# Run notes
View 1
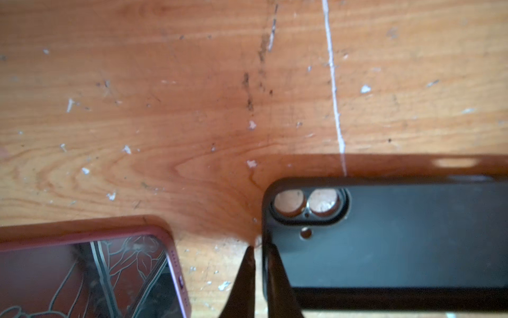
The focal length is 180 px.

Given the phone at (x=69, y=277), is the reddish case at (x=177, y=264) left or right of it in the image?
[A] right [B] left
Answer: A
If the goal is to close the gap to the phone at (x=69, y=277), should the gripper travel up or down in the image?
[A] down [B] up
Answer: A
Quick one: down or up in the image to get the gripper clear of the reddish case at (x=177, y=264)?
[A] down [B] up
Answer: B
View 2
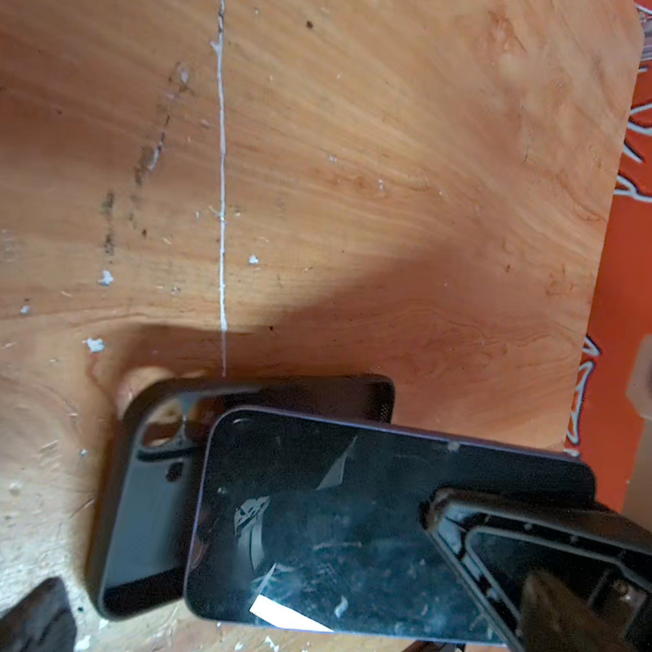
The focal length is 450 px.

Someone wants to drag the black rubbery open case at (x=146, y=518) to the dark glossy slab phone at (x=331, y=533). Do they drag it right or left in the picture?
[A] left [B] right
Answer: B
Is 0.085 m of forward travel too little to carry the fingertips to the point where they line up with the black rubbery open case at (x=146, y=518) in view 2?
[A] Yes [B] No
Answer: B
